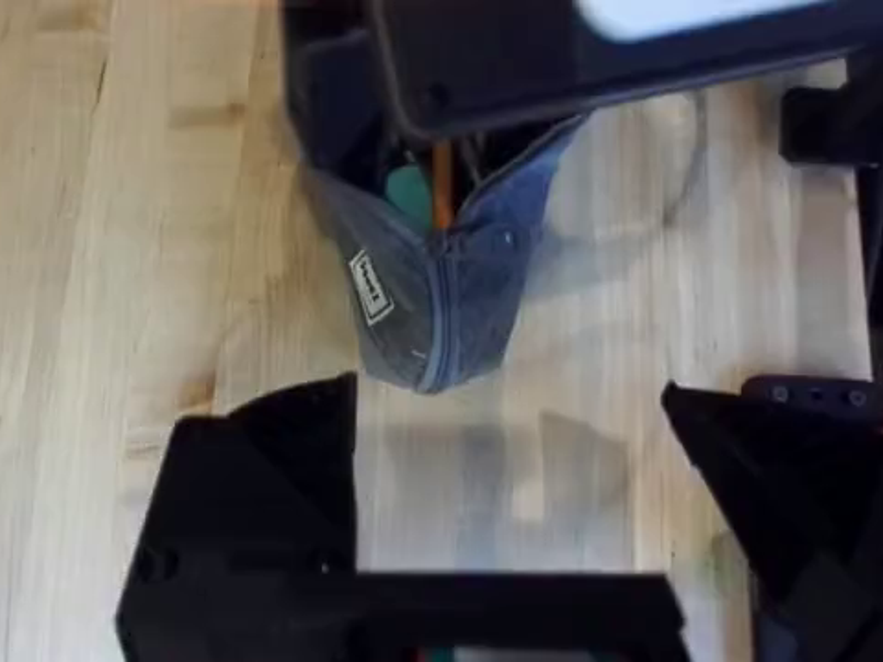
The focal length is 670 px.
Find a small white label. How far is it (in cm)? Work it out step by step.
Location: (372, 295)
Endpoints: (360, 251), (382, 319)
Apparent size = sqrt((382 - 360)**2 + (319 - 251)**2) = 71 px
Physical size ~ 3.6 cm
Distance = focal length * physical size / apparent size = 670 * 3.6 / 71 = 34.0 cm
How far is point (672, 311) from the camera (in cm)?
37.5
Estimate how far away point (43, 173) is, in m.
0.399
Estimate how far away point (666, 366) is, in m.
0.369
